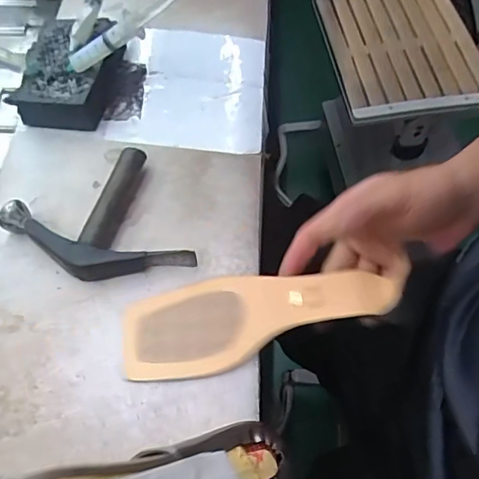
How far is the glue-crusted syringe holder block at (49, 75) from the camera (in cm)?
50.0
